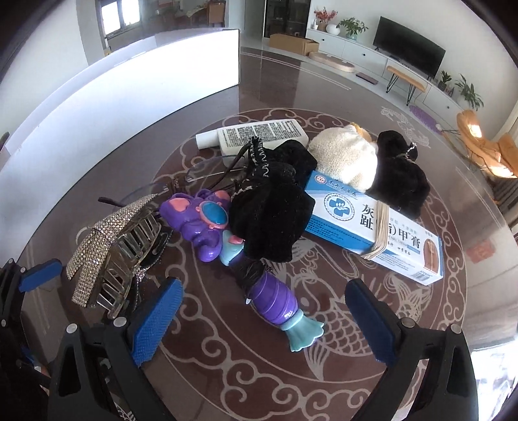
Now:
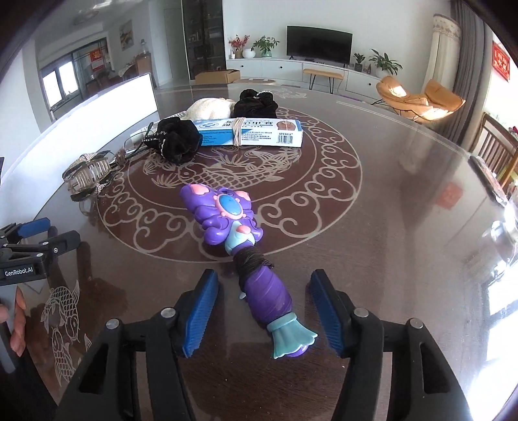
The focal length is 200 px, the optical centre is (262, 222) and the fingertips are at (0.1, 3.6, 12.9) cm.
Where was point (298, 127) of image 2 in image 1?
[441, 267]
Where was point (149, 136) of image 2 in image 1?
[244, 179]
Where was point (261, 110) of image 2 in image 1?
[415, 197]
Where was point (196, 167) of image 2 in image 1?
[320, 293]
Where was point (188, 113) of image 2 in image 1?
[319, 153]
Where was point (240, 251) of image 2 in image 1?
out of view
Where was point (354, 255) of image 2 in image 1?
out of view
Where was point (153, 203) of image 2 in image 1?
[250, 351]
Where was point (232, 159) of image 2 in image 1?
[370, 288]
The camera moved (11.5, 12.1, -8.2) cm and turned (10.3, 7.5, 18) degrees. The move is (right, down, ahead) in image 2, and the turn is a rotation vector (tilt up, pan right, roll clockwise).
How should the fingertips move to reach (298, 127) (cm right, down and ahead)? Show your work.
Match in image 1: (441, 267)
Lens distortion: too large to triangulate
Depth ≈ 21.7 cm
Right of the camera ≈ 4.4 cm
Down from the camera ≈ -11.4 cm
Offset = (right, down, depth) − fingertips = (4.4, -11.4, 21.7) − (0.1, 3.6, 12.9) = (4.3, -15.0, 8.8) cm
Between the fingers? no
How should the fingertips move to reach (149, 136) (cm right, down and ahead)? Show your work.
Match in image 1: (244, 179)
Lens distortion: too large to triangulate
Depth ≈ 21.1 cm
Right of the camera ≈ -14.7 cm
Down from the camera ≈ -11.1 cm
Offset = (right, down, depth) − fingertips = (-14.7, -11.1, 21.1) − (0.1, 3.6, 12.9) = (-14.8, -14.7, 8.2) cm
Between the fingers? no
